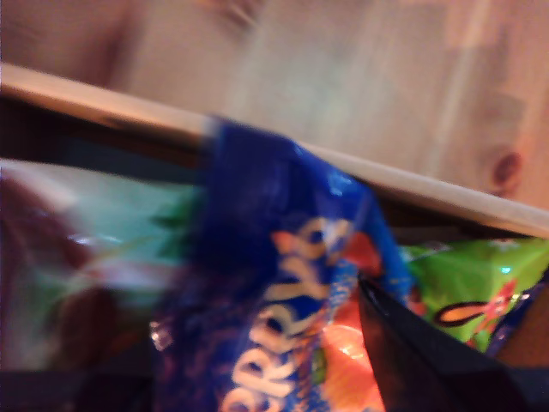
### Need to know if point 5,186 is further from the camera than point 260,27.
No.

### how far away is point 483,166 from the camera in this shot
A rough figure will do. Say it as you would aloud.
Eighteen centimetres.

### Camera distance of point 418,274? A rough figure will do. Say it as you would aloud.
Thirteen centimetres.

